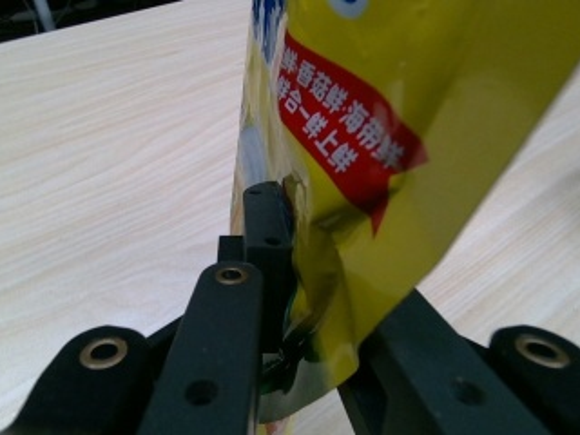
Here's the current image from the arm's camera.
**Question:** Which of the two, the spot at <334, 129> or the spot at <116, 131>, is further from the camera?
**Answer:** The spot at <116, 131>, I'd say.

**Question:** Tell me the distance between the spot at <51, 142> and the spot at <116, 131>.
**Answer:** They're about 5.0 cm apart.

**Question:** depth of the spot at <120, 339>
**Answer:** The depth is 6.1 cm.

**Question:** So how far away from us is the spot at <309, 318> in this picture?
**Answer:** Somewhere near 8.0 cm.

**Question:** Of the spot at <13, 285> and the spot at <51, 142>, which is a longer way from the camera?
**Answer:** The spot at <51, 142> is deeper.

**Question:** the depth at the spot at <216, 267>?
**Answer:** Looks like 7.7 cm.

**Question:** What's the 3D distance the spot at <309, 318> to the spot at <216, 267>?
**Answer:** approx 2.1 cm

